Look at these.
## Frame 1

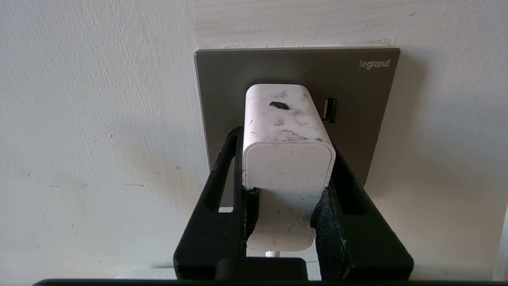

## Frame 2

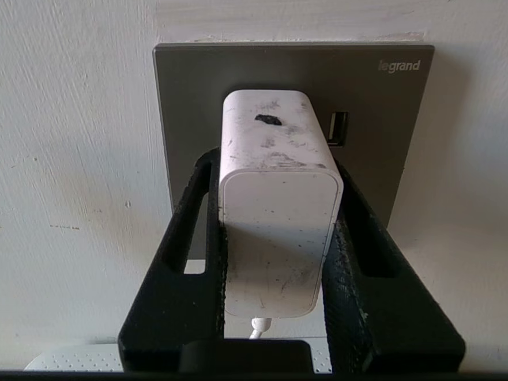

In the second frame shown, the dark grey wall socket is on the right.
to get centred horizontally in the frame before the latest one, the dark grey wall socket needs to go left.
